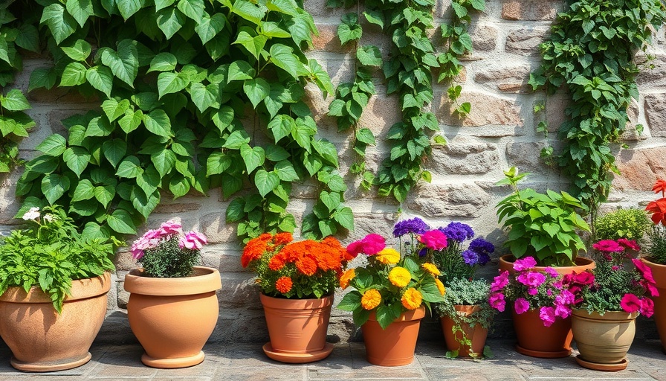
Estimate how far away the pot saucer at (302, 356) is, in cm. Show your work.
Edges: (262, 350), (332, 351)
True span ≈ 30.7 cm
Apparent span = sqrt((332 - 262)^2 + (351 - 350)^2) = 70 px
Focal length ≈ 660 px
Depth = focal length * true span / apparent span = 660 * 30.7 / 70 = 289.5 cm
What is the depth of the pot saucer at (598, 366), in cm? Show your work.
Edges: (575, 361), (628, 365)
True span ≈ 22.4 cm
Apparent span = sqrt((628 - 575)^2 + (365 - 361)^2) = 53 px
Depth = focal length * true span / apparent span = 660 * 22.4 / 53 = 278.9 cm
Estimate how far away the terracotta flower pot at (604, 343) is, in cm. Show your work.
Edges: (571, 331), (635, 331)
True span ≈ 27.1 cm
Apparent span = 635 - 571 = 64 px
Depth = focal length * true span / apparent span = 660 * 27.1 / 64 = 279.5 cm
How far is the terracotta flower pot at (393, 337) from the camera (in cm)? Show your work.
Edges: (361, 329), (419, 329)
True span ≈ 25.3 cm
Apparent span = 419 - 361 = 58 px
Depth = focal length * true span / apparent span = 660 * 25.3 / 58 = 287.9 cm
